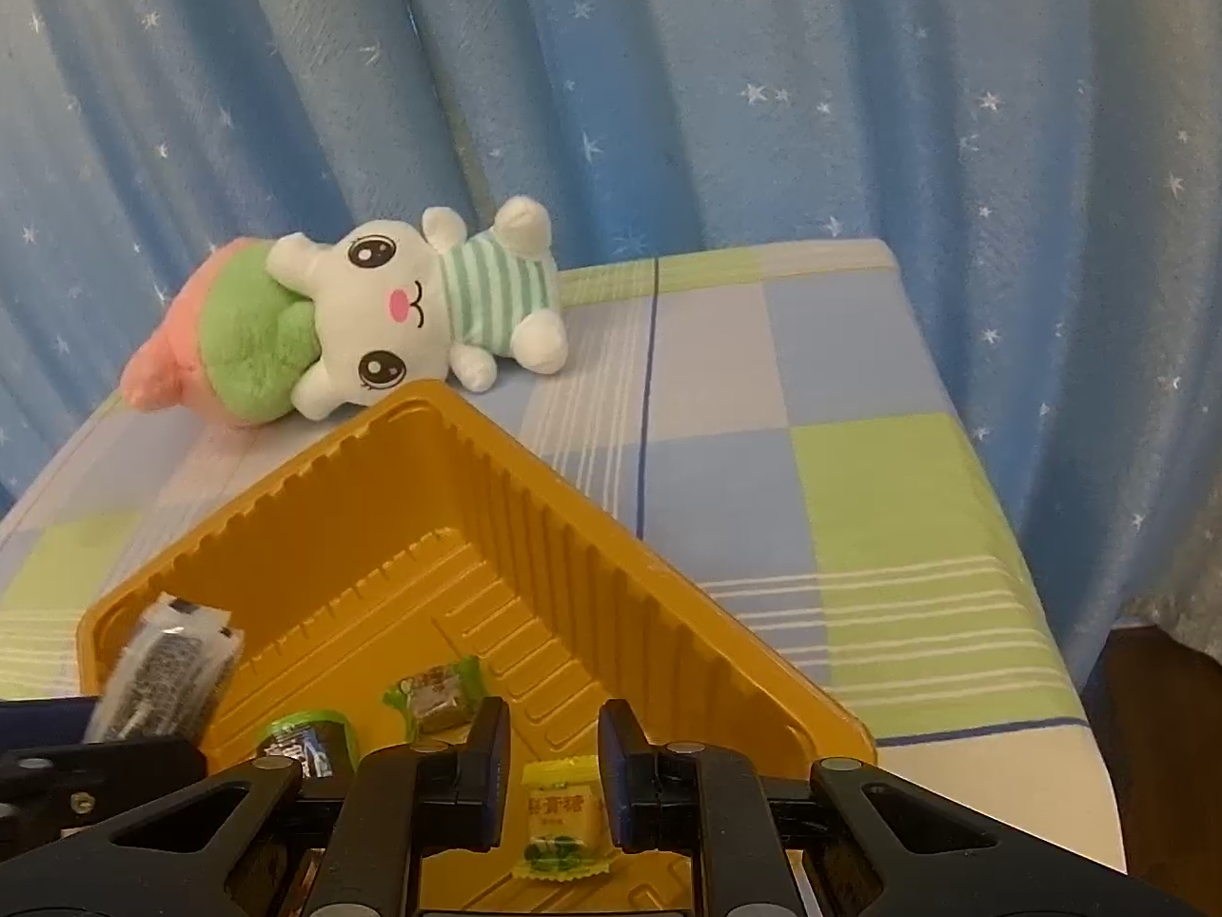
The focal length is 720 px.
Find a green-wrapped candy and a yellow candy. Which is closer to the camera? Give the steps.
Green-wrapped candy: pixel (441, 692), depth ≈ 26.4 cm
Yellow candy: pixel (560, 821), depth ≈ 21.3 cm
Compare the depths: 21.3 < 26.4
Answer: yellow candy
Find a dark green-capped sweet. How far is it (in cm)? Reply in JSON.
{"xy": [303, 740], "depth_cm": 25.9}
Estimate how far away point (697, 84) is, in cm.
45.9
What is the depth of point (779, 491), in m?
0.31
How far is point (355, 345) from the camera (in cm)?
41.2
